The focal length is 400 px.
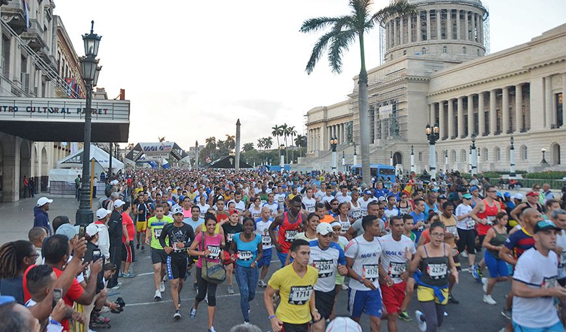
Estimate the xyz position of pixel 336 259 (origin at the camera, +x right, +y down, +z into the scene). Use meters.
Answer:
(0.69, 1.20, 5.11)

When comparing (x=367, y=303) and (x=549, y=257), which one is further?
(x=367, y=303)

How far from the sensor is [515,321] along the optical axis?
408cm

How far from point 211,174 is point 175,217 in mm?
32844

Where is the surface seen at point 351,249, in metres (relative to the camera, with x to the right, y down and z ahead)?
(0.92, 1.12, 5.30)

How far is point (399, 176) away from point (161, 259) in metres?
33.1

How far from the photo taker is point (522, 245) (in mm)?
5504

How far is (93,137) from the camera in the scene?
2503cm

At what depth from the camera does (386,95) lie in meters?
70.4

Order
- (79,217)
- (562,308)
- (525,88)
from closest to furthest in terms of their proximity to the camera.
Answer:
(562,308) < (79,217) < (525,88)

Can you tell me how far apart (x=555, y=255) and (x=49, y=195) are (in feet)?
106

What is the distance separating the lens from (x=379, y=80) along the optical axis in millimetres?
73625

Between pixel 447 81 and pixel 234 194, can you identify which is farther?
pixel 447 81

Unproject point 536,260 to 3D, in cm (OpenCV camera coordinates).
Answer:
(254, 94, 398)

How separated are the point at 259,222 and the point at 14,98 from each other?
47.7 feet

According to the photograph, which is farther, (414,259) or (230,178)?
(230,178)

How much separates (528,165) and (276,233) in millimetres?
49074

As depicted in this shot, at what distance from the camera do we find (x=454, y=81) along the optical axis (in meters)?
61.9

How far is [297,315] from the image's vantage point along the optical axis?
430 centimetres

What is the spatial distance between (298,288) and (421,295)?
182 centimetres

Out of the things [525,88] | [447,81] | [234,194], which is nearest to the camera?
[234,194]

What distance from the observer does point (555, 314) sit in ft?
13.0

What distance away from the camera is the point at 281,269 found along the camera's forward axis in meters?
4.42
